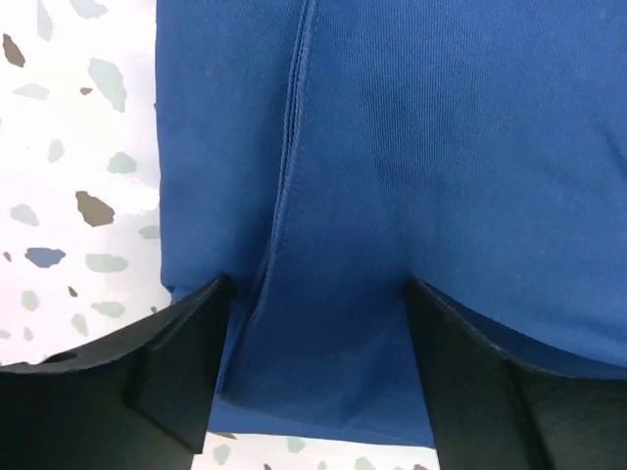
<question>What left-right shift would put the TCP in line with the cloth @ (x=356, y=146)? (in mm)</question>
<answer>right by 13 mm</answer>
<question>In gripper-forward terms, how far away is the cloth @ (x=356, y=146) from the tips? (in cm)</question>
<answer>2.6 cm</answer>
